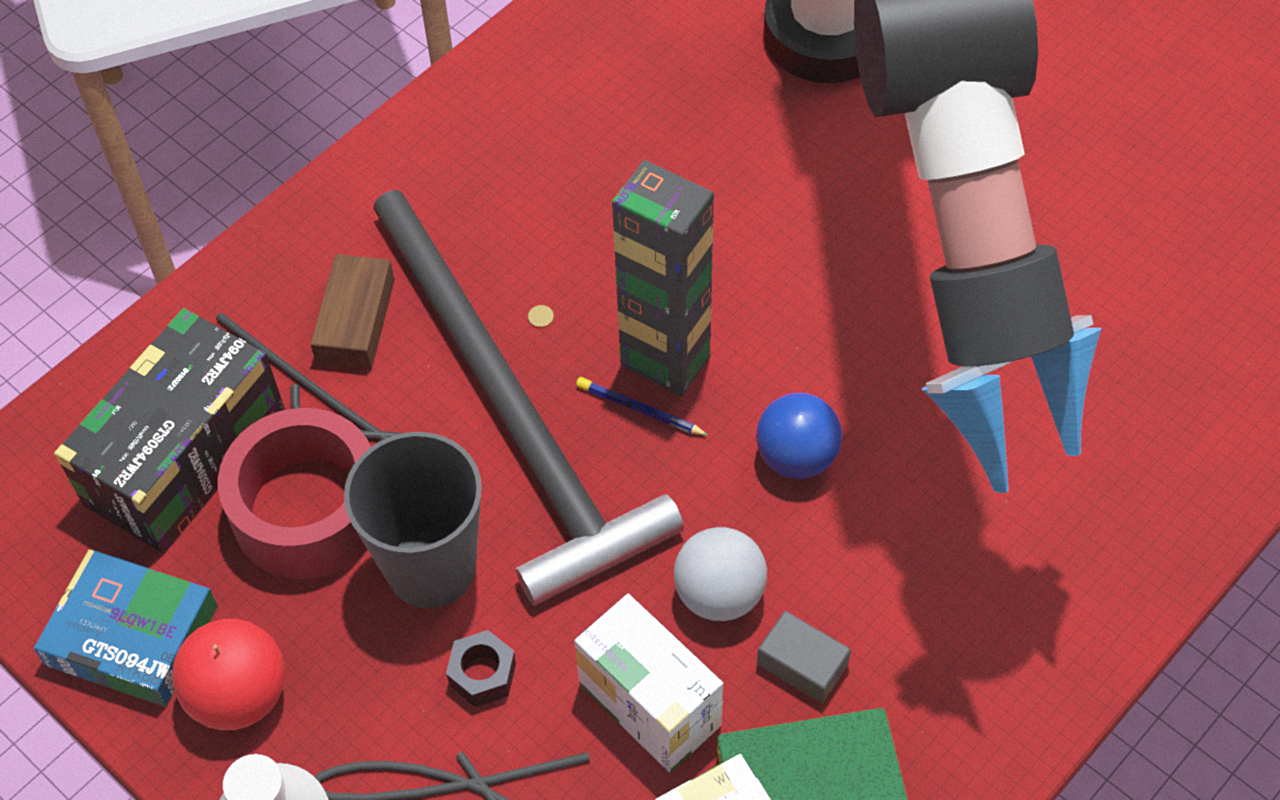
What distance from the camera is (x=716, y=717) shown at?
3.915ft

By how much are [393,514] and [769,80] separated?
0.469 metres

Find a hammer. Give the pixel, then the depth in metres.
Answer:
(526, 428), 1.299 metres

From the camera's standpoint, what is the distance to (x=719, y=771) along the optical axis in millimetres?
1006

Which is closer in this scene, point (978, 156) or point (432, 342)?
point (978, 156)

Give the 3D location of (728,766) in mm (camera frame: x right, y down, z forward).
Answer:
(46, 190, 1007)

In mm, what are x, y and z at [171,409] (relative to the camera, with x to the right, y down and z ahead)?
(-302, 6, 1257)

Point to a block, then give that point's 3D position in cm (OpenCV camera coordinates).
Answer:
[803,656], at (10.2, 15.9, 121.0)

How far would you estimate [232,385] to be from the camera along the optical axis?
126.6 cm

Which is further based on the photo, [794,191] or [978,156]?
[794,191]

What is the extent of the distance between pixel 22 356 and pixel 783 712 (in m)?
1.457

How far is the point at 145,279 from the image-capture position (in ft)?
7.992

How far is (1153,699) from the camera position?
211.8 cm

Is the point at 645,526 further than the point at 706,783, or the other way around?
the point at 645,526

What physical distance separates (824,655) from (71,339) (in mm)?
1452

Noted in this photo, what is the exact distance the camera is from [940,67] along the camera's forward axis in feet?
3.301

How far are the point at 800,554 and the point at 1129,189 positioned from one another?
0.390m

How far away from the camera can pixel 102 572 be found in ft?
4.090

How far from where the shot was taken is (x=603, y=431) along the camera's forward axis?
132.6 cm
